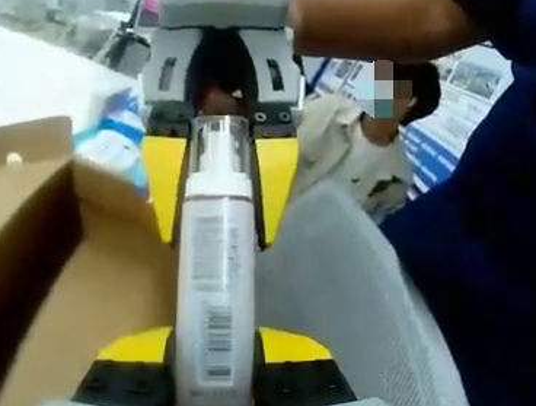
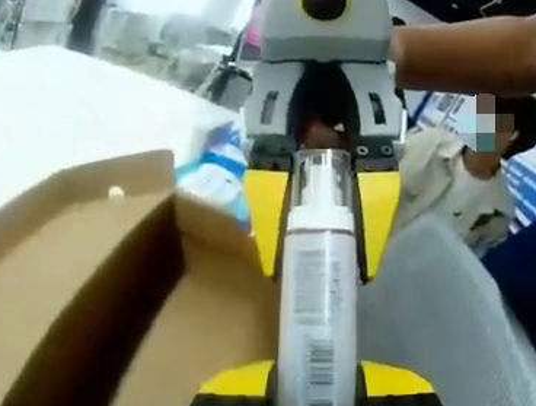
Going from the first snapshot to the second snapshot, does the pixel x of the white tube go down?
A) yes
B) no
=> B)
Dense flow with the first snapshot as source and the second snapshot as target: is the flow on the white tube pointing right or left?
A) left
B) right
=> B)
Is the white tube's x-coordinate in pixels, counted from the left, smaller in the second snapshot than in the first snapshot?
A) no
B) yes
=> A)
